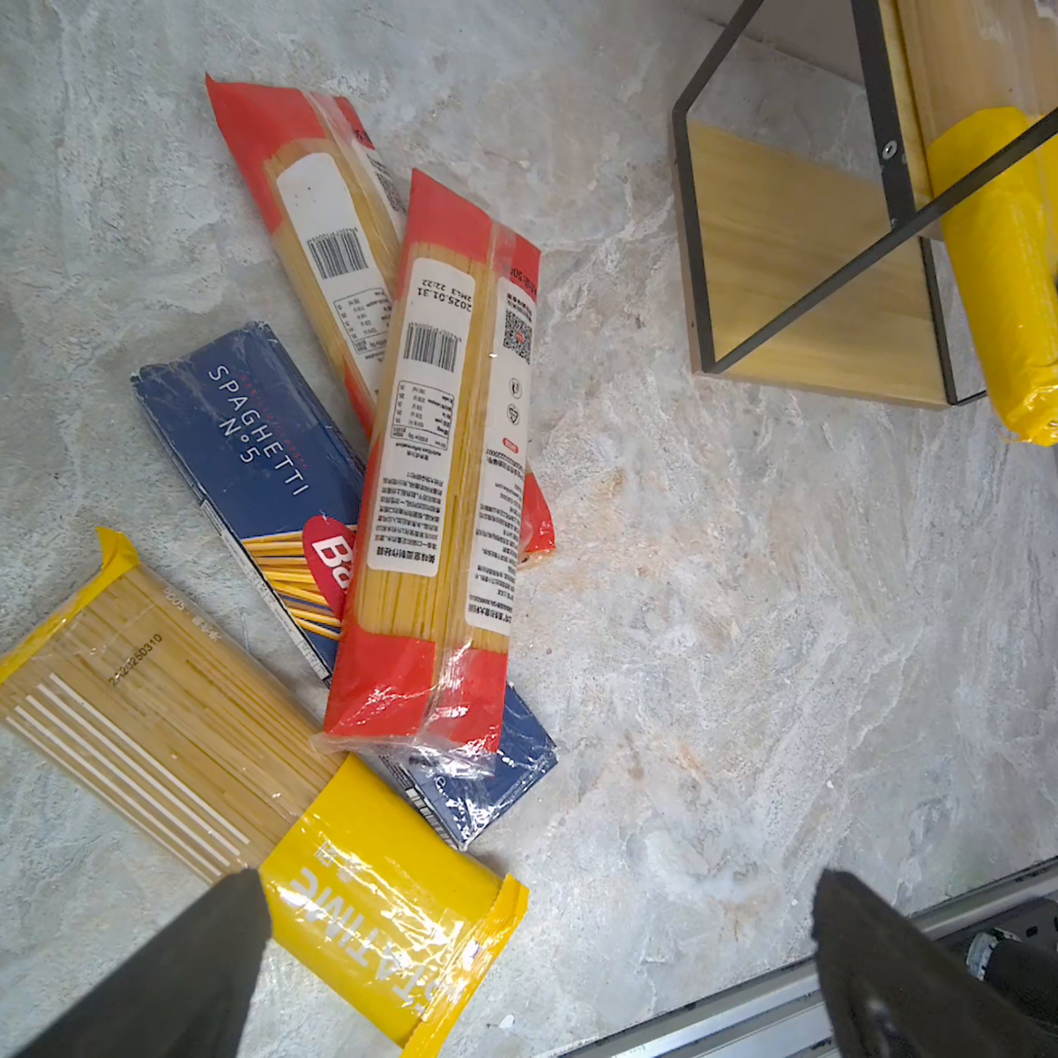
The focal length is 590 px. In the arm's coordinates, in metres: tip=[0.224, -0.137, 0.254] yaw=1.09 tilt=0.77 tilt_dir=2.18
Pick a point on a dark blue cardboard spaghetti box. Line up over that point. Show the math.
Dark blue cardboard spaghetti box: pixel (235, 413)
Spot straight below the gripper: (368, 752)
Error right in the image ≈ -0.068 m
Error up in the image ≈ 0.148 m
Image right, in the arm's axes = (cos(yaw), sin(yaw)) = (cos(1.09), sin(1.09)) = (0.462, 0.887)
Image up, in the arm's axes = (-sin(yaw), cos(yaw)) = (-0.887, 0.462)
Move = error right * image right + error up * image up = -0.068 * (0.462, 0.887) + 0.148 * (-0.887, 0.462) = (-0.163, 0.008) m
Target = tip + move = (0.224, -0.137) + (-0.163, 0.008) = (0.061, -0.129) m
Distance to move = sqrt((-0.163)^2 + 0.008^2) = 0.163 m
Lined up already (within 0.02 m)? 0.163 >= 0.02, so no
